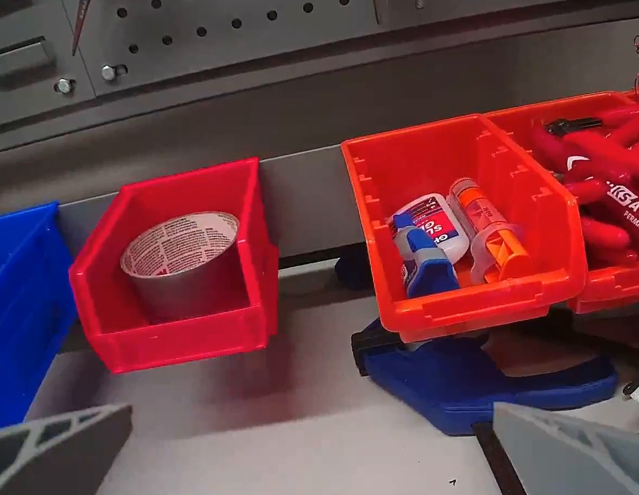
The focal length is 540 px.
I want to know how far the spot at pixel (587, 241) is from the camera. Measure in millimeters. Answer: The camera is 264 mm from the spot at pixel (587, 241).
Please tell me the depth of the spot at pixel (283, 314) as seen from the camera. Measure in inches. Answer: Depth: 19.3 in.
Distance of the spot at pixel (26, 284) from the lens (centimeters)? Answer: That's 33.7 cm.
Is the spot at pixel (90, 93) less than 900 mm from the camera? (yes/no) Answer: Yes.
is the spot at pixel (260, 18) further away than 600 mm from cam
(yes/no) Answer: No.
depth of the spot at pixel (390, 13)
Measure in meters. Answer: It's about 0.365 m away.
